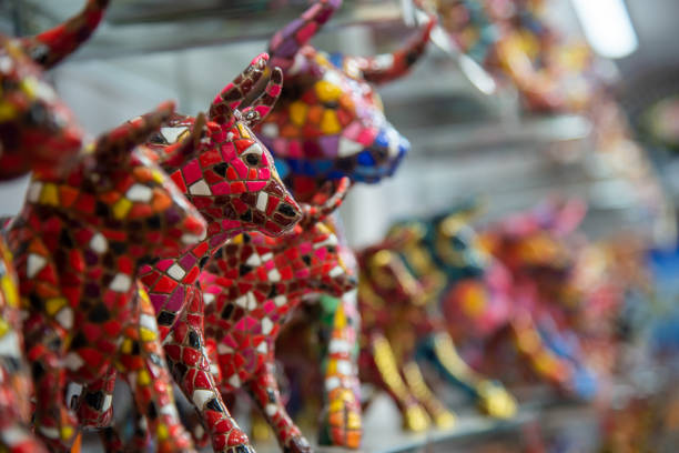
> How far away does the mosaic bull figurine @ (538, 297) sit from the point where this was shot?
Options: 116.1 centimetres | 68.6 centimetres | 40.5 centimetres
116.1 centimetres
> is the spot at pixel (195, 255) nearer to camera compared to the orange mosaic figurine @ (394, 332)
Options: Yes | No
Yes
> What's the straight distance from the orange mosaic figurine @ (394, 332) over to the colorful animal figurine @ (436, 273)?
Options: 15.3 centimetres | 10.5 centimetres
10.5 centimetres
